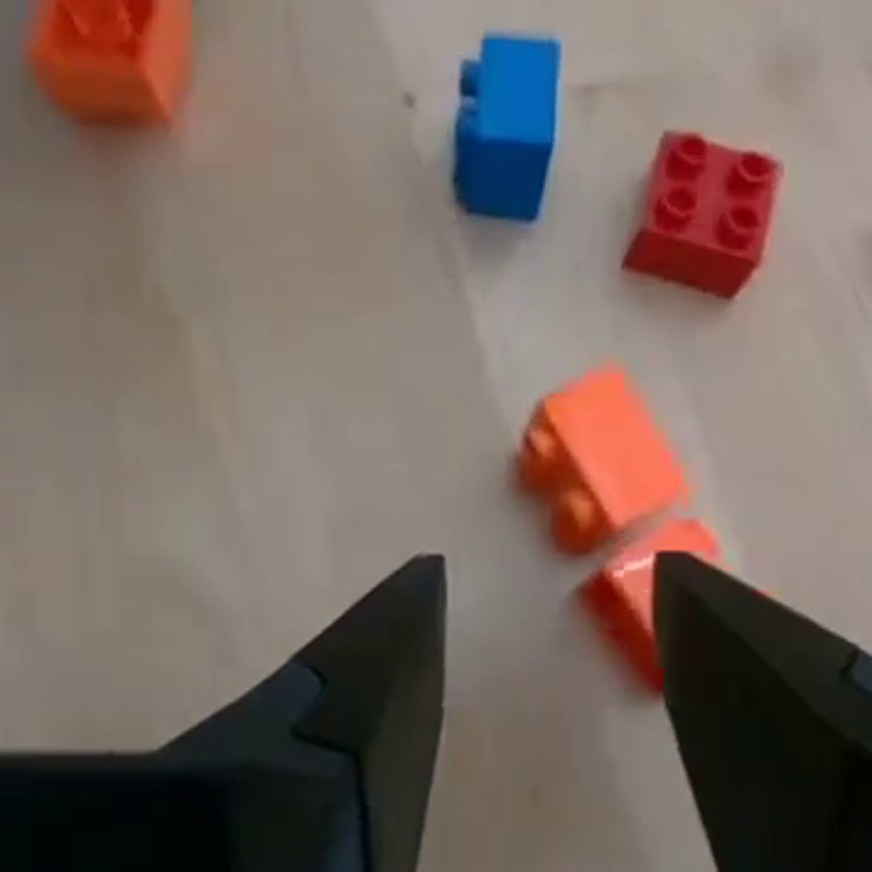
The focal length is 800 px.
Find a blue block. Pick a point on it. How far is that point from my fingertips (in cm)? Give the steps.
Where the fingertips would meet: at (549, 581), depth ≈ 10.9 cm
Blue block: at (507, 111), depth ≈ 19.0 cm
Forward = object depth − fingertip depth = 19.0 − 10.9 = 8.1 cm
Right of the fingertips ≈ -0.2 cm
Down from the fingertips ≈ -9.8 cm
Straight-line distance = √(forward² + right² + down²) = √(8.1² + (-0.2)² + (-9.8)²) = 12.7 cm
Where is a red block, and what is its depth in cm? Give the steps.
Position in the image: (698, 244)
Edge pixels: (685, 283), (725, 149)
Size in pixels = √((725 − 685)² + (283 − 149)²) = 140 px
Actual size ≈ 3.5 cm
Distance = focal length × actual size ÷ size in pixels = 800 × 3.5 ÷ 140 = 20.0 cm
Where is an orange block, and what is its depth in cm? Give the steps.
Position in the image: (109, 45)
Edge pixels: (30, 61), (190, 61)
Size in pixels = 190 − 30 = 160 px
Actual size ≈ 4.0 cm
Distance = focal length × actual size ÷ size in pixels = 800 × 4.0 ÷ 160 = 20.0 cm
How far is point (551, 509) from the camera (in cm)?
18.5
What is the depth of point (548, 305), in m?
0.208
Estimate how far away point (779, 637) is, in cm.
7.9
